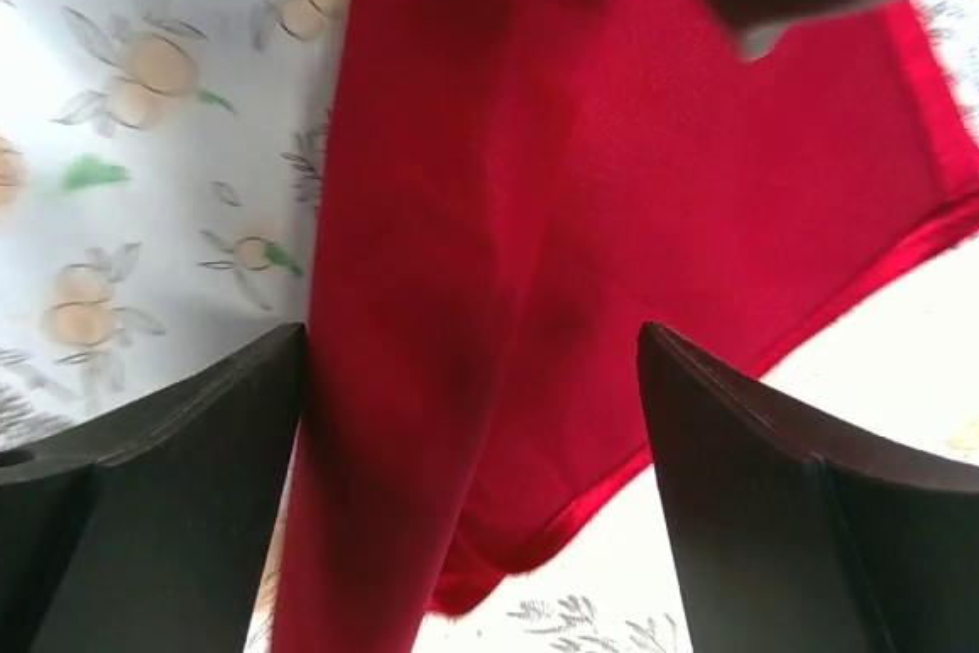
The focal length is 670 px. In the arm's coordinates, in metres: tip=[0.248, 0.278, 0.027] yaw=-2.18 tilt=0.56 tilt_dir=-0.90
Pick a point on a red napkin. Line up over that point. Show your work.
Red napkin: pixel (562, 170)
Spot straight below the gripper: (469, 334)
Error right in the image: about 0.024 m
Error up in the image: about 0.035 m
Image right, in the arm's axes = (cos(yaw), sin(yaw)) = (cos(-2.18), sin(-2.18)) = (-0.572, -0.820)
Image up, in the arm's axes = (-sin(yaw), cos(yaw)) = (0.820, -0.572)
Move = error right * image right + error up * image up = 0.024 * (-0.572, -0.820) + 0.035 * (0.820, -0.572) = (0.015, -0.040) m
Target = tip + move = (0.248, 0.278) + (0.015, -0.040) = (0.263, 0.238) m
Length of the move = sqrt(0.015^2 + (-0.040)^2) = 0.043 m
Lined up to begin with (within 0.02 m)? 0.043 >= 0.02, so no
